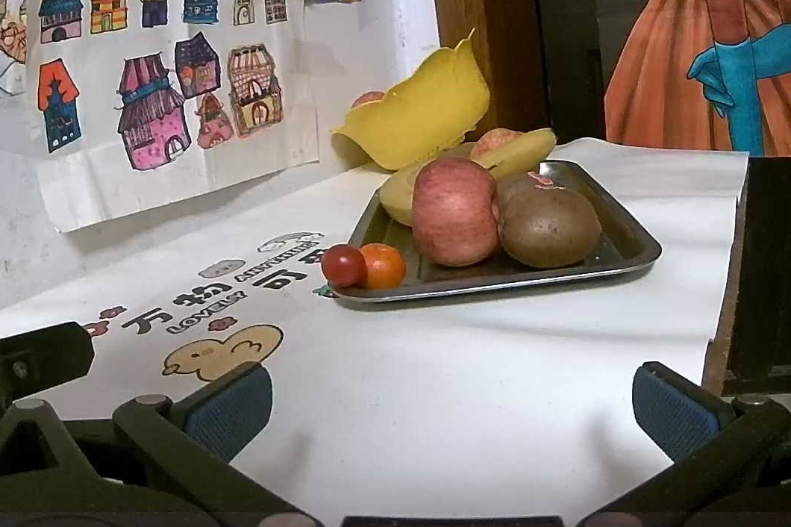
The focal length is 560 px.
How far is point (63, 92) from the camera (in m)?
0.405
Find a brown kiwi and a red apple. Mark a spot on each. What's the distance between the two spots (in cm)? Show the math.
Brown kiwi: pixel (551, 228), depth ≈ 33.4 cm
Red apple: pixel (454, 213), depth ≈ 34.9 cm
Offset in the image plane ≈ 5.9 cm
Depth offset = 34.9 − 33.4 = 1.5 cm
Distance = √(offset in the image plane² + depth offset²) = √(5.9² + 1.5²) = 6.1 cm
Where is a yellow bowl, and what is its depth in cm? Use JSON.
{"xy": [420, 125], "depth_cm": 63.0}
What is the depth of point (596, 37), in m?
0.944
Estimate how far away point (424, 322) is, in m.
0.303
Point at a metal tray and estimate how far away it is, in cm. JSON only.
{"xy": [625, 237], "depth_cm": 36.5}
